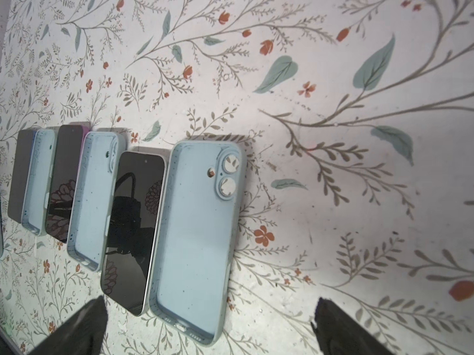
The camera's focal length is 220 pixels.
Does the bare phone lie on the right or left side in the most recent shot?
left
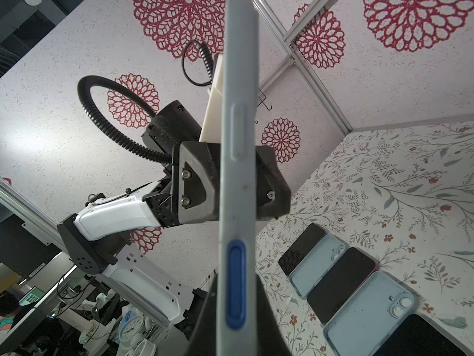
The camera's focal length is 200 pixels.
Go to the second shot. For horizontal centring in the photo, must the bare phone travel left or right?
left
